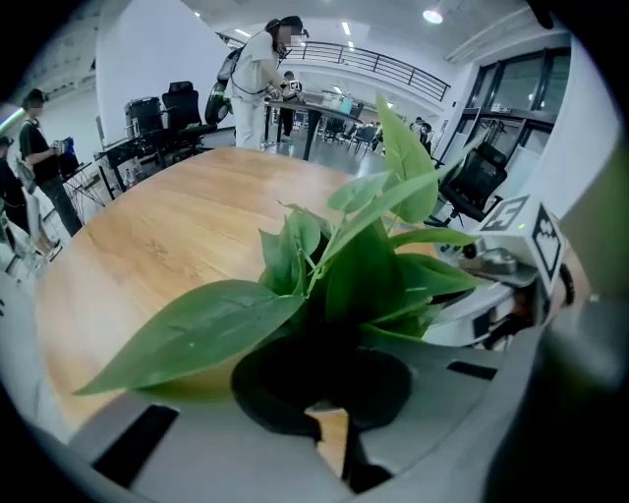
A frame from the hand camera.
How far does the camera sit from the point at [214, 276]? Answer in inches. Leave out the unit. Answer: 7.9
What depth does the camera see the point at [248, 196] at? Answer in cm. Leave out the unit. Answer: 35.3
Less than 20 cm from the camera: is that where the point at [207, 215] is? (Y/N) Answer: N
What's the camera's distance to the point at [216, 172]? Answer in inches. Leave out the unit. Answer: 16.6
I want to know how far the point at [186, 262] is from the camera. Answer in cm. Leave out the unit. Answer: 20.1
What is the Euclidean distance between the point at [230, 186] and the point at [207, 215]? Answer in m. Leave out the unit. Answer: 0.144
